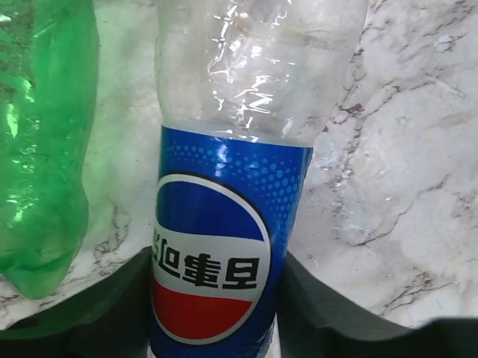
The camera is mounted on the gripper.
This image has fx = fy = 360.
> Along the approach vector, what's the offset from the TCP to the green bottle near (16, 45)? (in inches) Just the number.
0.6
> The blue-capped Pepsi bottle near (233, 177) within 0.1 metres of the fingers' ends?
Yes
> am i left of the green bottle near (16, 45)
No
